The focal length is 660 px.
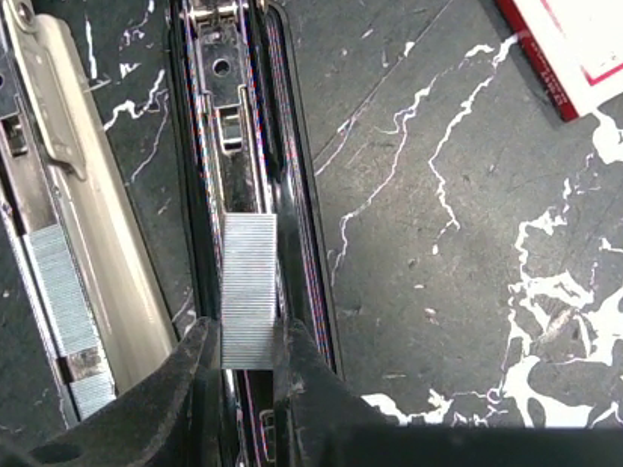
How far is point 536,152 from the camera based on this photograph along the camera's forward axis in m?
0.192

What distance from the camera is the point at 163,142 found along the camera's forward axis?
0.643 ft

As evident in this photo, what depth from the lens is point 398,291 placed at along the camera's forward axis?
0.193 metres

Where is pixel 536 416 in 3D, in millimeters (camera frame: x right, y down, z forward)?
(65, 54, 191)

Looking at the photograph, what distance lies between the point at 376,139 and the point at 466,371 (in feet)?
0.239

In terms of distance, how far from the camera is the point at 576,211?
191mm

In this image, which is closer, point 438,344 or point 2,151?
point 2,151

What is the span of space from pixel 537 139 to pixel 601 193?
24 millimetres

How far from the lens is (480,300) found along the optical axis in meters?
0.192

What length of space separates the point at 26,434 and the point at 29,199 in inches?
3.09

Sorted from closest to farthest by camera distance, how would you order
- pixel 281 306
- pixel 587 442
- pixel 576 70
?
pixel 587 442, pixel 281 306, pixel 576 70

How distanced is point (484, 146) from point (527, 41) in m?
0.031

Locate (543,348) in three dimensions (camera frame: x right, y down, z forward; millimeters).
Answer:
(67, 34, 191)

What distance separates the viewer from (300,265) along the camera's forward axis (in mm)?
175

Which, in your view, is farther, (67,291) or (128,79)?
(128,79)

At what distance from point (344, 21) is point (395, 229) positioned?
63mm

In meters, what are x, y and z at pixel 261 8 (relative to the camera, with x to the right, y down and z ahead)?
(-0.013, -0.060, 0.177)

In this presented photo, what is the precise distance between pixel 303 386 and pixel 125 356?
9.7 cm

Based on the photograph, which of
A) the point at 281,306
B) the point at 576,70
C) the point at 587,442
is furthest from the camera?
the point at 576,70

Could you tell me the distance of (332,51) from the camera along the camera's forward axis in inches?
7.63

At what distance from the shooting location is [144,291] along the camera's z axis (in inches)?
7.53

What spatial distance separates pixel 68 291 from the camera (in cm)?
16.8

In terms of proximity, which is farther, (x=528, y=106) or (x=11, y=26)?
(x=528, y=106)
